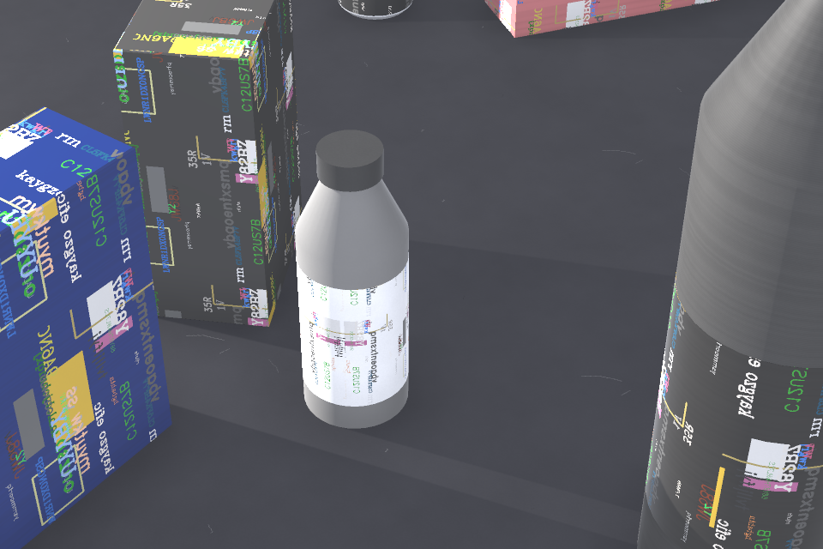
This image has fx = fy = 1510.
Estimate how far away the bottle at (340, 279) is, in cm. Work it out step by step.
Physical size ~ 5.1 cm
Edges: (297, 279), (408, 279)
Size in the image = 408 - 297 = 111 px
Depth = focal length * physical size / size in the image = 1510 * 5.1 / 111 = 69.4 cm
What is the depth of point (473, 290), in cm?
82.6
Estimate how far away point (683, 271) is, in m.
0.569
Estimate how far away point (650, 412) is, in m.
0.752
